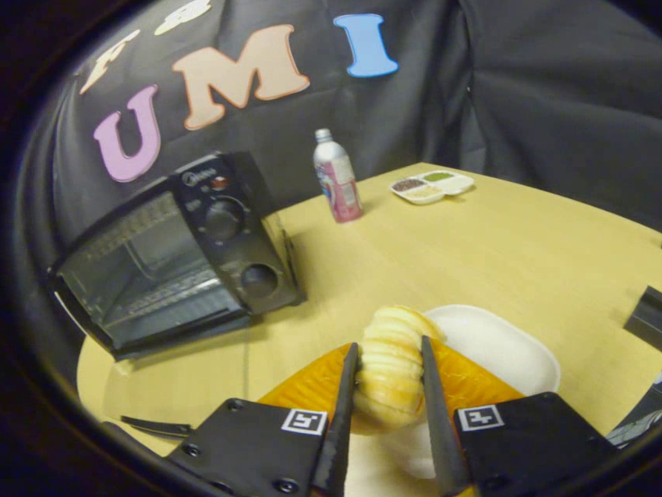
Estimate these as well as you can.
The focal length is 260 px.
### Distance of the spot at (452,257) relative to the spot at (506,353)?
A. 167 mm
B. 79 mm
A

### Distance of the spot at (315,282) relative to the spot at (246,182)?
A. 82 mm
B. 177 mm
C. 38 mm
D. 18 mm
B

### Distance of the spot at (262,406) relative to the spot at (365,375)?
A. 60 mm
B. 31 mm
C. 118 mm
A

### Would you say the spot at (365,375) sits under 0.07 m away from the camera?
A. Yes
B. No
B

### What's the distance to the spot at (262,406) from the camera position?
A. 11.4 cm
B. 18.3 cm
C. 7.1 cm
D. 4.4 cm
C

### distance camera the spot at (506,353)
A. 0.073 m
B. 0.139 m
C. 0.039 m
B

